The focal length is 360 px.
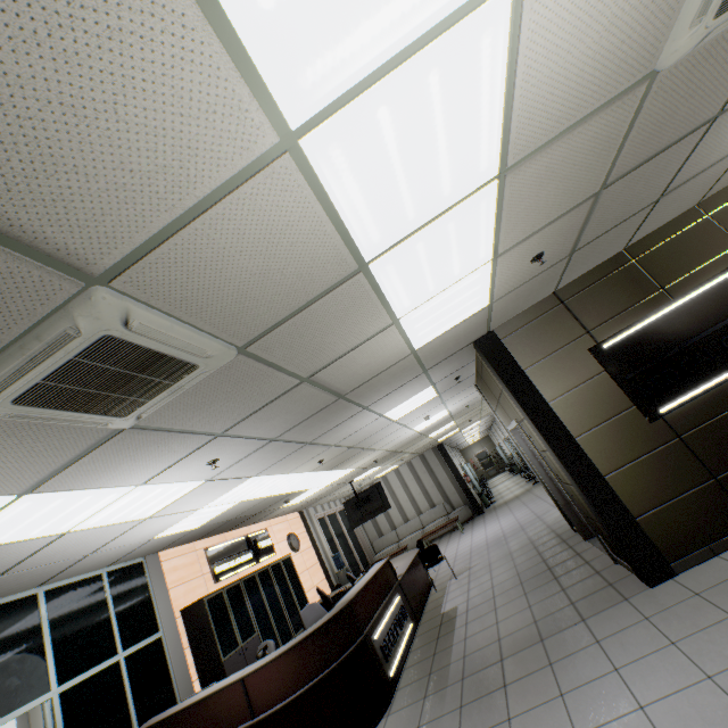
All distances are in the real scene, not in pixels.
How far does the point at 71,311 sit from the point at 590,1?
2.56 meters

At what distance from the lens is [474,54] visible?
147cm

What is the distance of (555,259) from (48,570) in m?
7.04

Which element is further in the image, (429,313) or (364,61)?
(429,313)

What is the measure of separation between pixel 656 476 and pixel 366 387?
11.2 ft

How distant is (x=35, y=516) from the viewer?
122 inches

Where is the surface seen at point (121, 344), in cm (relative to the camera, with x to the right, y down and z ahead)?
(-121, -10, 181)

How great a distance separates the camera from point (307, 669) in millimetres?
4145

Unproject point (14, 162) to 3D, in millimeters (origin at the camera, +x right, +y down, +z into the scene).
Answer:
(-1028, -593, 1069)

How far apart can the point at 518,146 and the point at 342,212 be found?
1108 millimetres

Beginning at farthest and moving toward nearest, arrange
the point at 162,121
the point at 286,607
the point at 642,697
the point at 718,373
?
1. the point at 286,607
2. the point at 718,373
3. the point at 642,697
4. the point at 162,121

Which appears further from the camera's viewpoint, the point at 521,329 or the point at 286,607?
the point at 286,607

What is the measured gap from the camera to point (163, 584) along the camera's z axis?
655cm

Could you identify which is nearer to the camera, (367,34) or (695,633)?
(367,34)

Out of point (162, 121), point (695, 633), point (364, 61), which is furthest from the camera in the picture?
point (695, 633)

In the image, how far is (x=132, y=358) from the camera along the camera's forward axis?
194 cm

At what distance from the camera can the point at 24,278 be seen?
1.37m

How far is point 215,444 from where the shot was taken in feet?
12.0

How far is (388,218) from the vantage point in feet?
6.77

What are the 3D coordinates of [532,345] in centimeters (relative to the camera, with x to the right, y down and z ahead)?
(222, -25, 479)

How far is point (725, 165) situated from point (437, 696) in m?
6.62

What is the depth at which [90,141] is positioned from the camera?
1114 mm

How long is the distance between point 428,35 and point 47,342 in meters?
2.00
